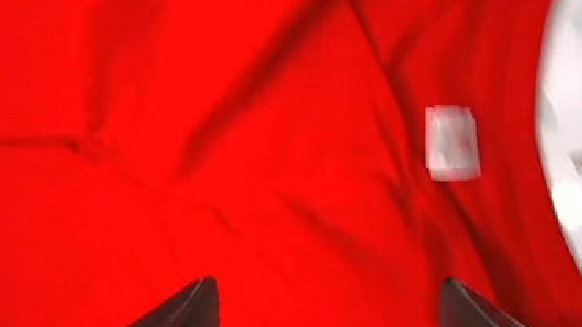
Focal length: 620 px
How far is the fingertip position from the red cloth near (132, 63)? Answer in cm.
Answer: 21.4
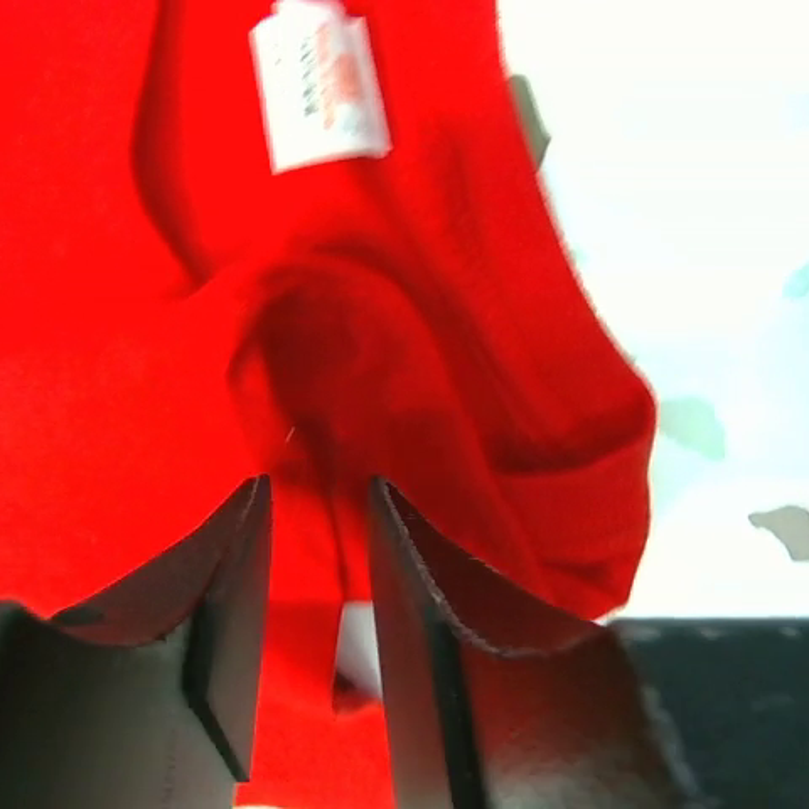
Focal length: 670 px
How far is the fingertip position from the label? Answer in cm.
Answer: 7.9
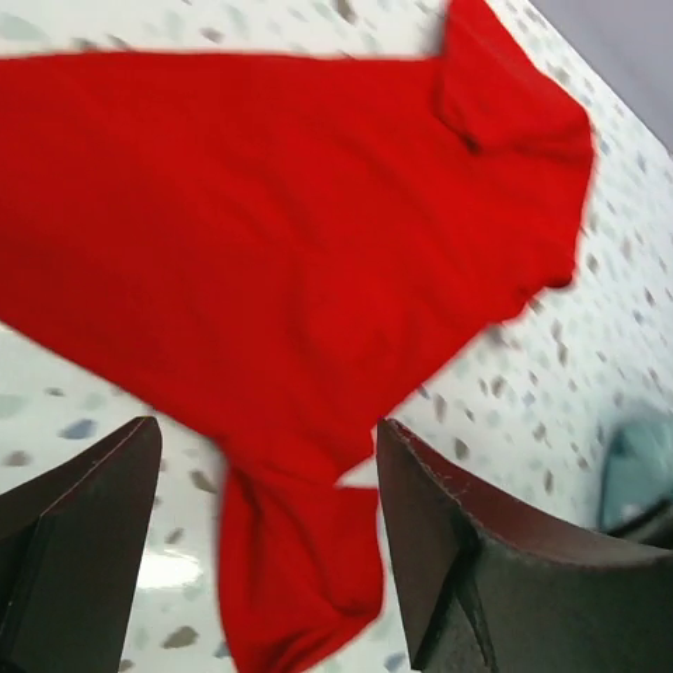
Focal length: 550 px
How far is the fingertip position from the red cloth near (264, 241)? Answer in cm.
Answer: 19.1
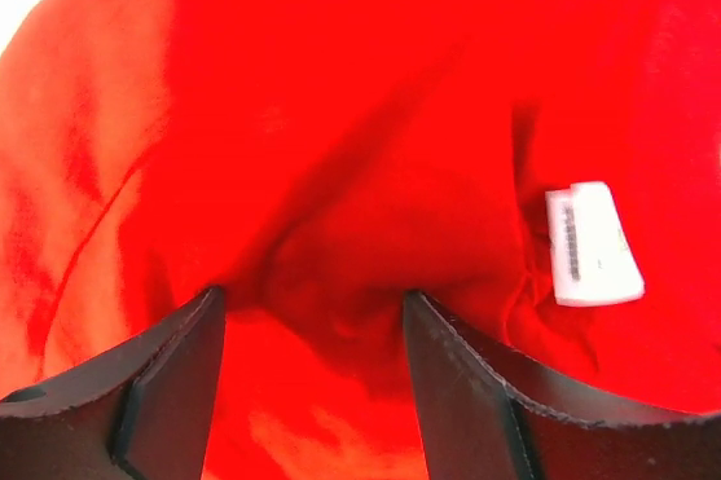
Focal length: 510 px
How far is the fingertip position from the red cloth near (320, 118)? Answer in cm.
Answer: 5.4
